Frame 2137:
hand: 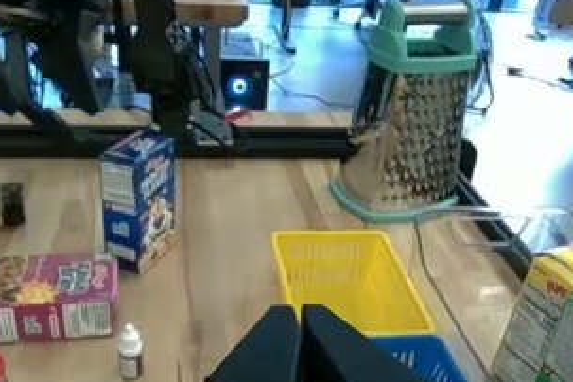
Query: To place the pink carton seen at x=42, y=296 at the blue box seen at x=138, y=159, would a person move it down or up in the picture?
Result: Up.
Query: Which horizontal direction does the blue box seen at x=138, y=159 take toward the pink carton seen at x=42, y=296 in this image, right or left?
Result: Left.
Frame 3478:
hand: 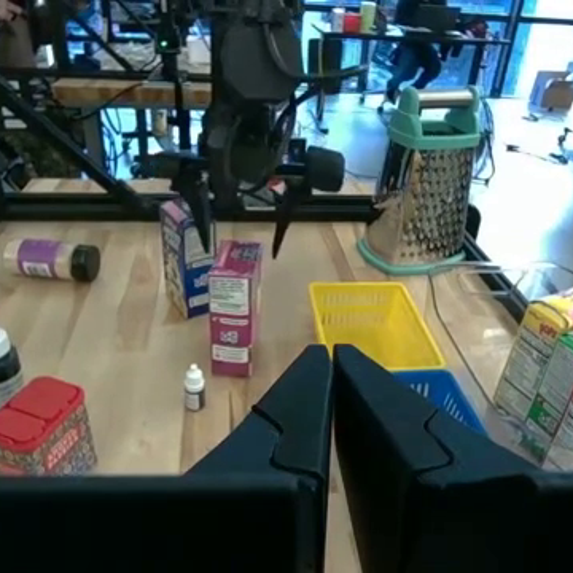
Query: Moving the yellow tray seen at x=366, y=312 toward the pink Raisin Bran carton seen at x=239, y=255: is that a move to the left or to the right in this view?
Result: Left.
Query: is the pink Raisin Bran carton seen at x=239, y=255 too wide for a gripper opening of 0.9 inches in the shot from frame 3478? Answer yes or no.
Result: Yes.
